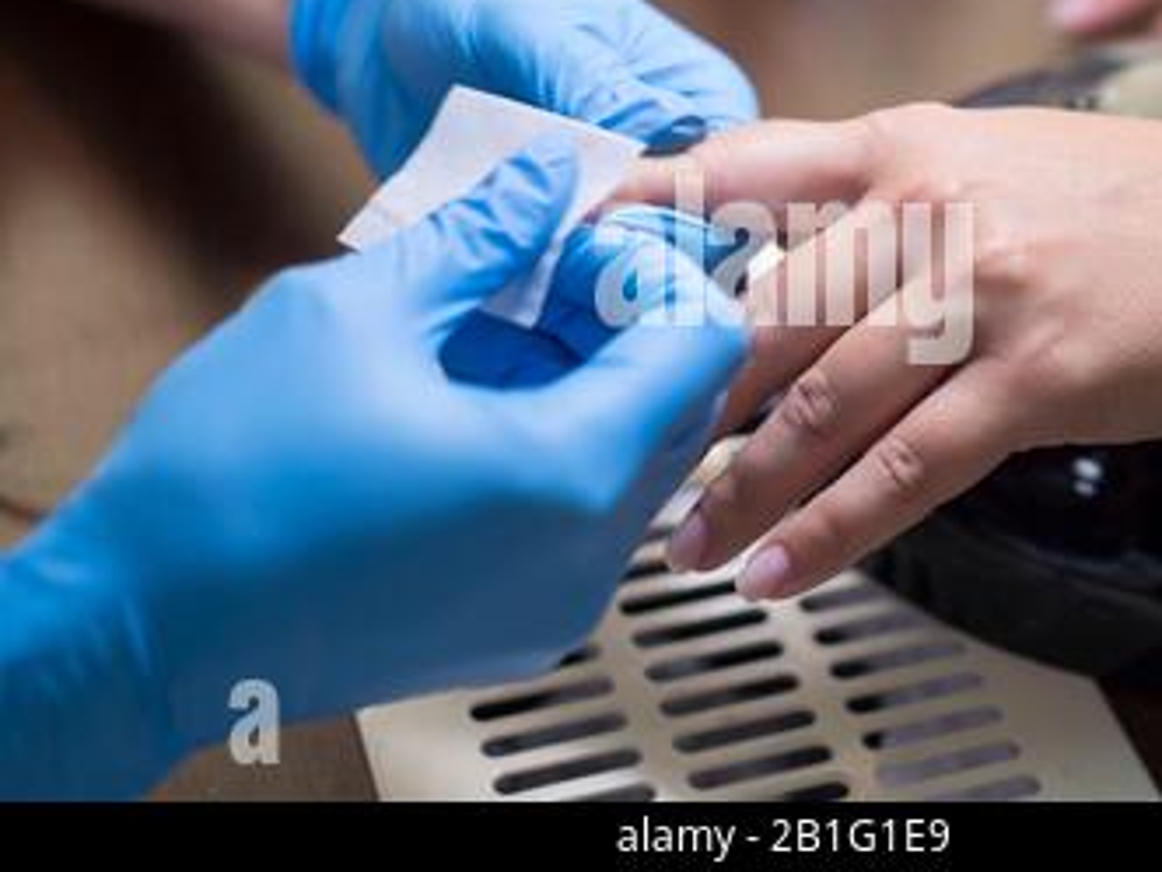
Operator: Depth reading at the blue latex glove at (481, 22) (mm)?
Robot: 735
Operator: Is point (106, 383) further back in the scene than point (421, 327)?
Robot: Yes
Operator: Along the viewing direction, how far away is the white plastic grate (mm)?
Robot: 696
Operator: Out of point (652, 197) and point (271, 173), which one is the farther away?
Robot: point (271, 173)
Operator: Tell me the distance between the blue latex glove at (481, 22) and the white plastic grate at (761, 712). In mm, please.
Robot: 185
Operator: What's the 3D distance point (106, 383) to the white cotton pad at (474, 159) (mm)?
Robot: 150
